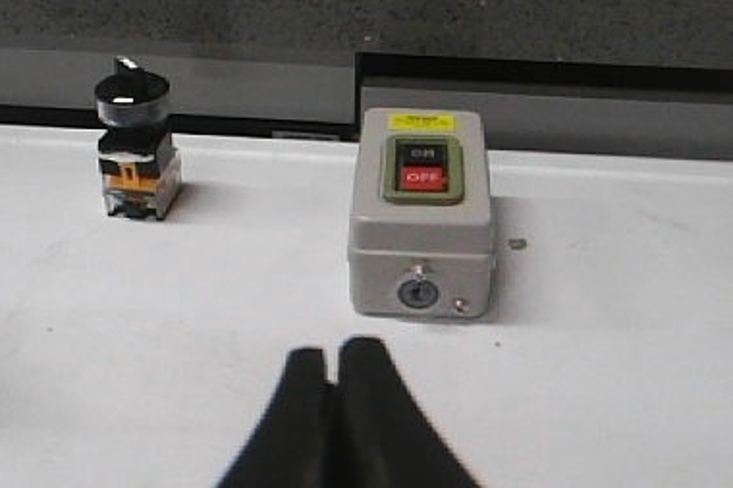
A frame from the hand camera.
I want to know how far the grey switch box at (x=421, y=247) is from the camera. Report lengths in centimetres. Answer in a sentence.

The estimated depth of the grey switch box at (x=421, y=247) from the camera is 37.4 centimetres.

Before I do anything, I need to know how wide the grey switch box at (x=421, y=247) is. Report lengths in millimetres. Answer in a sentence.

Measured across, the grey switch box at (x=421, y=247) comes to 55 millimetres.

